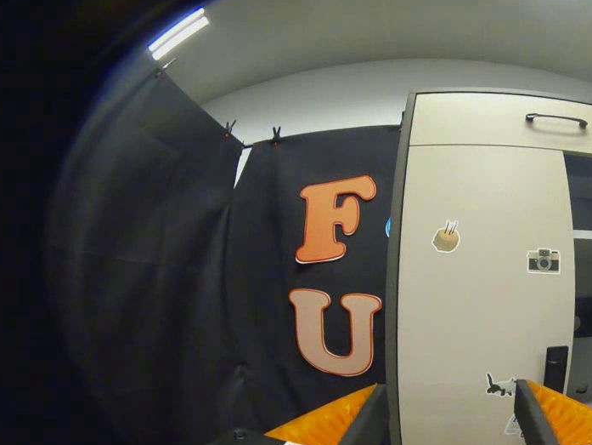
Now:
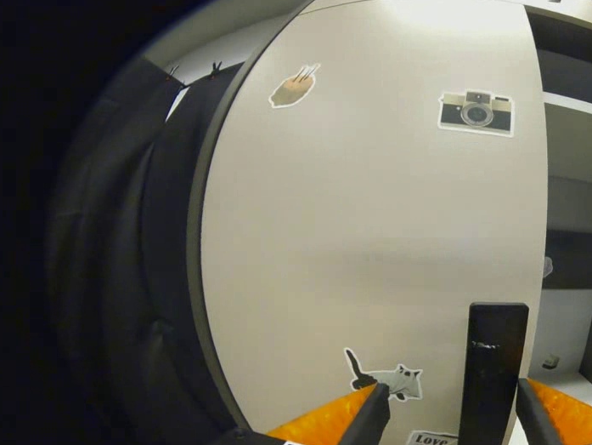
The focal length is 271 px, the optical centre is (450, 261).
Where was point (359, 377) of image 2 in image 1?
[491, 386]
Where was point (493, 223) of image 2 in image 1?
[551, 314]
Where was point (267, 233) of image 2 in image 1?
[448, 321]
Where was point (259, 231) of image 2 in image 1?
[442, 320]
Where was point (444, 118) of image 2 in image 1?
[530, 267]
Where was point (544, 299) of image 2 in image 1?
[575, 344]
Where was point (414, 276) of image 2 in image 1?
[520, 338]
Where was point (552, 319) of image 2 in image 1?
[584, 358]
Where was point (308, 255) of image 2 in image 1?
[472, 331]
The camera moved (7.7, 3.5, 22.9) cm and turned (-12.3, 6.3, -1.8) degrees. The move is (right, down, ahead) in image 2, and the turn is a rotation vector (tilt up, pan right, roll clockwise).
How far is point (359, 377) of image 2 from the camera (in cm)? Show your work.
In image 1: (491, 386)
Lens distortion: too large to triangulate
Estimated depth ≈ 16.9 cm
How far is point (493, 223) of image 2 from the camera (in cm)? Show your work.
In image 1: (551, 314)
Lens distortion: too large to triangulate
Estimated depth ≈ 16.2 cm
